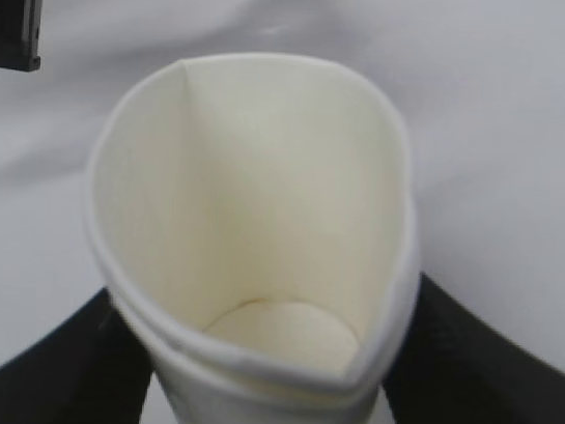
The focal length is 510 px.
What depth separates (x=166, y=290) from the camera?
0.139 metres

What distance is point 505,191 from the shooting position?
8.77 inches

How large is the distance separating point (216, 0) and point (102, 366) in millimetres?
317

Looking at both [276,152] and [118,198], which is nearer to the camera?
[118,198]

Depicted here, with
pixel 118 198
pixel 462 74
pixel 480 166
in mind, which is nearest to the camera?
pixel 118 198

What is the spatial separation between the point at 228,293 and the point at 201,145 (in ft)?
0.202

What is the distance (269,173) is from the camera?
0.138 m

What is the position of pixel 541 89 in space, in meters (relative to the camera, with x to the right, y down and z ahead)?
(0.131, -0.062, 0.259)

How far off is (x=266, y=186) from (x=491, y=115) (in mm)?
159

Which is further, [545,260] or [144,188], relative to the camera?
[545,260]

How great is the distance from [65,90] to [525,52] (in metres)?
0.263

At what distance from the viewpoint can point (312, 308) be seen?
0.175 m

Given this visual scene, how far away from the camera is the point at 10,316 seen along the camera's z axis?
208 millimetres

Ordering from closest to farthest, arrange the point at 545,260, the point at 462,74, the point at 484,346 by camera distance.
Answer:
1. the point at 484,346
2. the point at 545,260
3. the point at 462,74

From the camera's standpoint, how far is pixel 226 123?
127mm

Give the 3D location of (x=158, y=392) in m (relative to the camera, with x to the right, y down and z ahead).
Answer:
(-0.043, 0.063, 0.182)

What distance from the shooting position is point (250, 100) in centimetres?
12.3

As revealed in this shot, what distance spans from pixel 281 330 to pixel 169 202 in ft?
0.215

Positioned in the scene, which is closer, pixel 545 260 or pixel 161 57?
pixel 545 260

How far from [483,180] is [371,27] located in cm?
13.2

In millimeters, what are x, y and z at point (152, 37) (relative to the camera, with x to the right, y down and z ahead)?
(-85, -114, 326)

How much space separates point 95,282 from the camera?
0.214m

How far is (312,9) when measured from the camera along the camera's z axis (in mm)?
326
